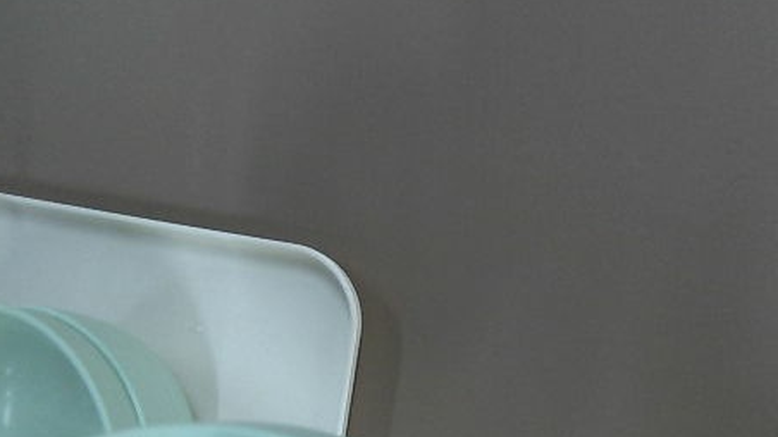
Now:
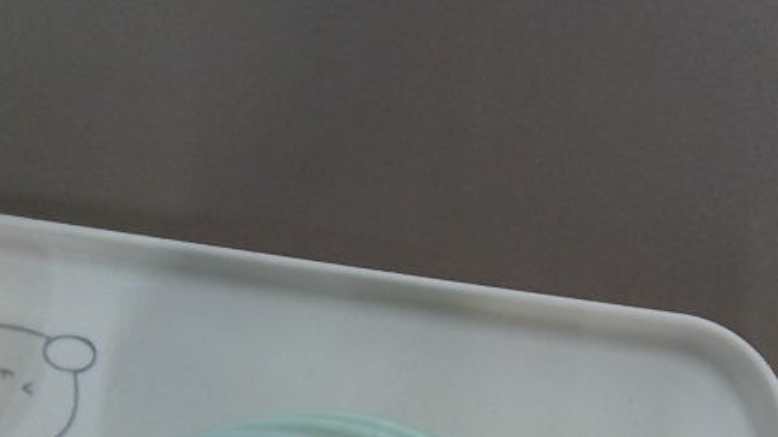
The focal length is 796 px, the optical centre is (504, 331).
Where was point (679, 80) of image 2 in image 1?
[314, 95]
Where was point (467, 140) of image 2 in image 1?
[194, 133]
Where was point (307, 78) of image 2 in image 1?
[104, 92]
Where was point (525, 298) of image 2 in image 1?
[220, 234]
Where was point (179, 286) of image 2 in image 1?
[33, 225]
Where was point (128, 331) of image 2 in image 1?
[5, 253]
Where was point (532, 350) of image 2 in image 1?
[228, 267]
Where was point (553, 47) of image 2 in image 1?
[243, 73]
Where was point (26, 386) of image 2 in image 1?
out of view
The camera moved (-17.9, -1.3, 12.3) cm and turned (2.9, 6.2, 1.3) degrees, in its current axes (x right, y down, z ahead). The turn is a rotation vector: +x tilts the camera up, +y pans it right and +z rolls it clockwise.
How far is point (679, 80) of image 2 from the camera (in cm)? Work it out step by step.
Match in image 1: (314, 95)
Lens distortion: small
Corrected for the turn = (314, 95) rotated by (-2.9, -6.2, -1.3) degrees = (218, 137)
Disparity in x = 218 - 679 = -461 px
Pixels from centre = 218 - 504 = -286 px
Depth = (focal length · move right - pixels from centre · move ahead) / disparity = (796 · (-17.9) - (-286) · 12.3) / (-461) = (-14248.4 - (-3517.8)) / (-461) = -10730.6 / (-461) = 23.3 cm
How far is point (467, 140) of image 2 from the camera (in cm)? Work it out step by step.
Match in image 1: (194, 133)
Lens distortion: small
Corrected for the turn = (194, 133) rotated by (-2.9, -6.2, -1.3) degrees = (90, 175)
Disparity in x = 90 - 467 = -377 px
Pixels from centre = 90 - 504 = -414 px
Depth = (focal length · move right - pixels from centre · move ahead) / disparity = (796 · (-17.9) - (-414) · 12.3) / (-377) = (-14248.4 - (-5092.2)) / (-377) = -9156.2 / (-377) = 24.3 cm
